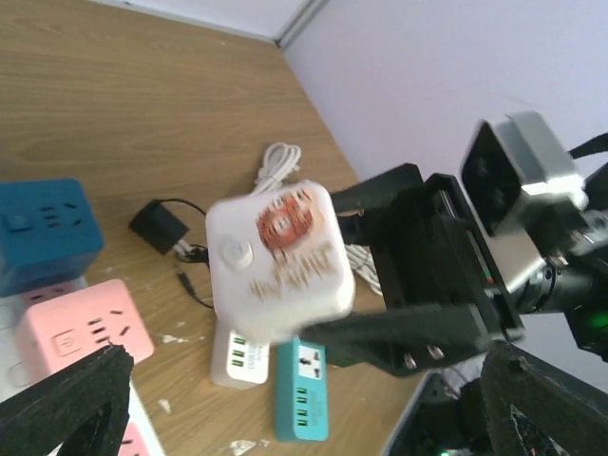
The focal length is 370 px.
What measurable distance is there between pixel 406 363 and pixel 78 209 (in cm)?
24.0

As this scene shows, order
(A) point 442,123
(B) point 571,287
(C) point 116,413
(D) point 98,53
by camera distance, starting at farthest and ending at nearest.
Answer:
(A) point 442,123 > (D) point 98,53 > (B) point 571,287 > (C) point 116,413

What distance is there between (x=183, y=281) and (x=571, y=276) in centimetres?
33.5

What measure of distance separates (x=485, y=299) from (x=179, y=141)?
1.385 ft

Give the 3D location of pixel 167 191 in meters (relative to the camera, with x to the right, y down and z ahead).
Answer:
(-0.158, -0.047, 0.435)

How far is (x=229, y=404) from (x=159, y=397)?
0.236 feet

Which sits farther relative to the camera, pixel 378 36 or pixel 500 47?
pixel 378 36

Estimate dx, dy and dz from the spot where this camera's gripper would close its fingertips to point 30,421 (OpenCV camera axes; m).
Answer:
(-0.046, -0.003, -0.034)

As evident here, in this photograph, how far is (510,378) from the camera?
0.263 feet

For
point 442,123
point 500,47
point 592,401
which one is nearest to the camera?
point 592,401

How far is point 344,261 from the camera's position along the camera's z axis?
0.148m

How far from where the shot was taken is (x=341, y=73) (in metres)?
0.803

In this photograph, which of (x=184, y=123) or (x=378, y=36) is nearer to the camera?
(x=184, y=123)

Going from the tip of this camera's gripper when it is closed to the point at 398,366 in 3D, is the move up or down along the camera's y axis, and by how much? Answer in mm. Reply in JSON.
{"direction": "down", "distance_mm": 35}

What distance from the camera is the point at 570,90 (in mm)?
594

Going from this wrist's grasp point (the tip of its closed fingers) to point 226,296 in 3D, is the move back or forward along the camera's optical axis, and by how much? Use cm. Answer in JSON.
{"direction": "forward", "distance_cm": 5.2}

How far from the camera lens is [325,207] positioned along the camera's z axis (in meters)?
0.158

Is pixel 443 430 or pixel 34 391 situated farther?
pixel 443 430

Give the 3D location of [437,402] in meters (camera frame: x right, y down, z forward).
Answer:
(0.214, 0.270, 0.587)

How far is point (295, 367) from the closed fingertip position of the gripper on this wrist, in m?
0.330

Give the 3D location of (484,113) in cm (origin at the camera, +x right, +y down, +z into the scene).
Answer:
(33.0, -21.4, 66.9)

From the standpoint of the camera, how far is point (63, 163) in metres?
0.364

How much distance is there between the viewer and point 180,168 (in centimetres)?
46.4

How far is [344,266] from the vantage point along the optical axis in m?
0.147

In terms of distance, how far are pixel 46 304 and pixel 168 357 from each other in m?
0.148

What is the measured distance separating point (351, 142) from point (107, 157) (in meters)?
0.545

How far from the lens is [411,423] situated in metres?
0.530
